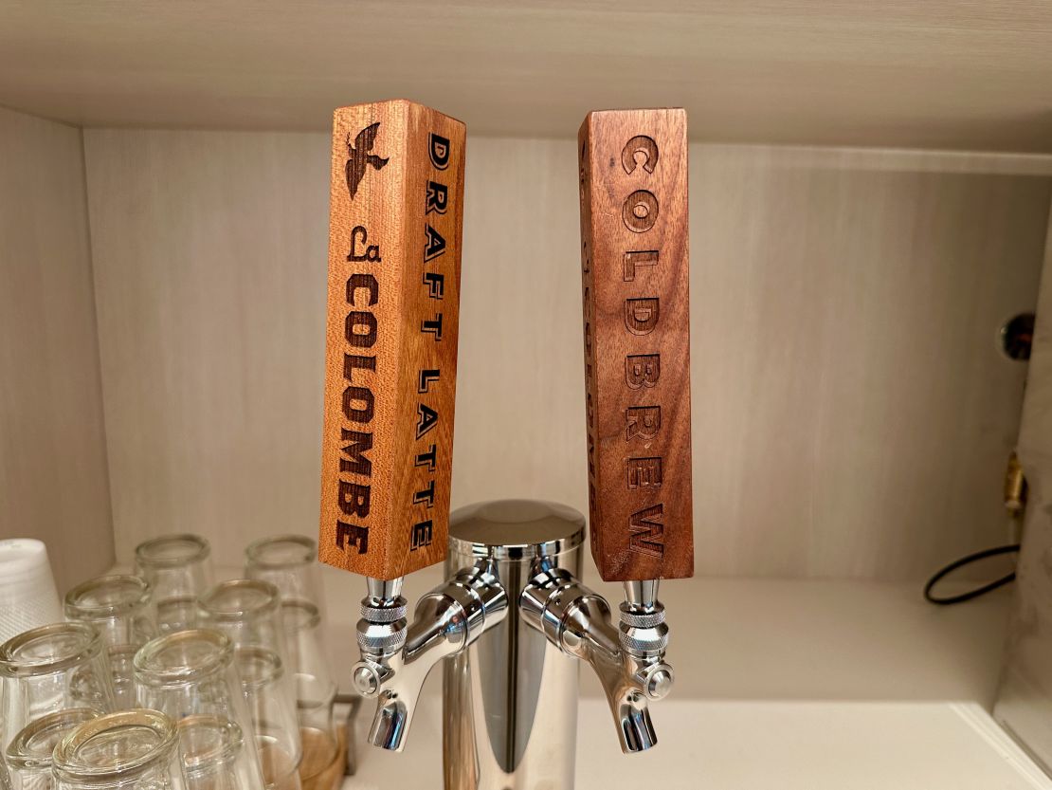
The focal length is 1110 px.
the depth at the wooden tap handle located at (389, 336) (inches)? Leave out the unit.
Answer: 20.4
What's the length of the vector from the black cable located at (963, 564) to the wooden tap handle located at (389, 336) (inches)? Leave out the unit.
Answer: 28.2
Which is nearest the camera out of the drinking glass located at (117, 622) and the tap faucet lever located at (419, 641)?
Answer: tap faucet lever
